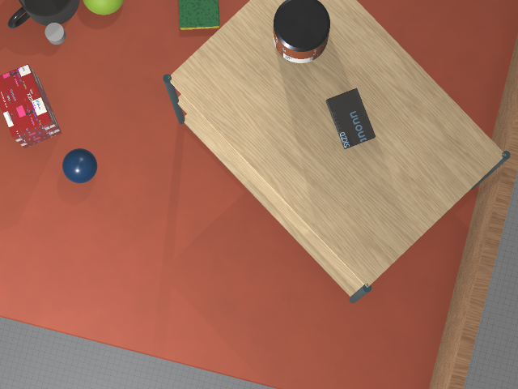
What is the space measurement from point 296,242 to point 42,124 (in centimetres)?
44.8

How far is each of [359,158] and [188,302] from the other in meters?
0.564

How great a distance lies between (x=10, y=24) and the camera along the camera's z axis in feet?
10.538

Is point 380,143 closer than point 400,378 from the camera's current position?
Yes

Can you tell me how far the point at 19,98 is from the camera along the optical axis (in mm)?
3107

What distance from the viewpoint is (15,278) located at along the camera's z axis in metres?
3.245

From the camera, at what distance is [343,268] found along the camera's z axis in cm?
300.0

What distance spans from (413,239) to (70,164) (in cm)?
67.0

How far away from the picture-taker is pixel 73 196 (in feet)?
10.679

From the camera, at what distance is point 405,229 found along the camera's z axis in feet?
9.098

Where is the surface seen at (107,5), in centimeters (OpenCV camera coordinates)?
(-23.6, -29.4, 322.5)

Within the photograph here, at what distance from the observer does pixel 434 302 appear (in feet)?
10.626

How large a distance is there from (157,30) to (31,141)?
269 mm

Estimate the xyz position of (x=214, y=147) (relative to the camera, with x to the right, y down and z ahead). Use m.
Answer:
(-0.070, -0.074, 3.247)

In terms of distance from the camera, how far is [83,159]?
126.27 inches

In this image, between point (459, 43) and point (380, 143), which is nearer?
point (380, 143)
